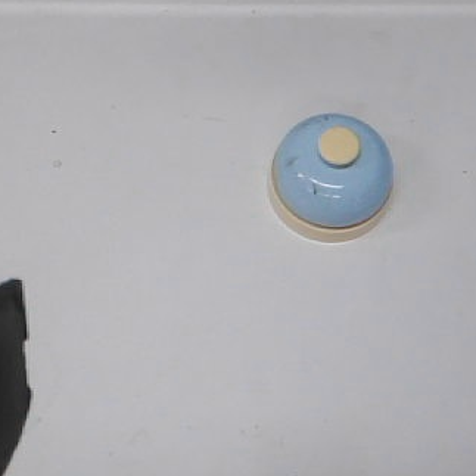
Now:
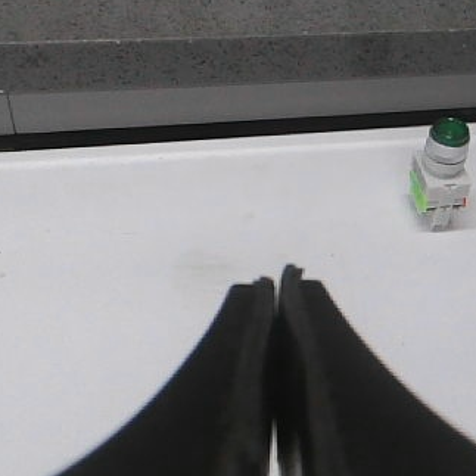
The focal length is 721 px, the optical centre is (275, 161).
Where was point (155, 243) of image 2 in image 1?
[243, 136]
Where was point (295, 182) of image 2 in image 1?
[424, 60]
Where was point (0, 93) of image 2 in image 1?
out of view
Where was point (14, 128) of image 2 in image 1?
out of view
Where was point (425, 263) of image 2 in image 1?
out of view
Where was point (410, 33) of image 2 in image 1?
out of view
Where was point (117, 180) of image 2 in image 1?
[198, 40]
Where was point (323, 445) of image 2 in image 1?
on the gripper
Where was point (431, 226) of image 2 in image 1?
out of view
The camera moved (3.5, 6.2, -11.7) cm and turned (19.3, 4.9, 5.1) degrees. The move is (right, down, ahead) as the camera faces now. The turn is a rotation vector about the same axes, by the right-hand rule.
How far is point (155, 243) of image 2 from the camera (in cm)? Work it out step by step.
Same point in image 1: (243, 136)
Lens distortion: small
Corrected for the turn = (243, 136) rotated by (-19.3, -4.9, -5.1) degrees = (186, 392)
Parallax in y = 392 − 243 = 149 px
Pixels from centre = 392 − 161 = 231 px
Depth = (focal length × move down − pixels from centre × move ahead) ÷ parallax = (721 × 6.2 − 231 × (-11.7)) ÷ 149 = (4470.2 − (-2702.7)) ÷ 149 = 7172.9 ÷ 149 = 48.1 cm
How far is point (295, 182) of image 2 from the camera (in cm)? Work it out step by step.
Same point in image 1: (424, 60)
Lens distortion: small
Corrected for the turn = (424, 60) rotated by (-19.3, -4.9, -5.1) degrees = (362, 295)
Parallax in y = 295 − 182 = 113 px
Pixels from centre = 295 − 161 = 134 px
Depth = (focal length × move down − pixels from centre × move ahead) ÷ parallax = (721 × 6.2 − 134 × (-11.7)) ÷ 113 = (4470.2 − (-1567.8)) ÷ 113 = 6038 ÷ 113 = 53.4 cm
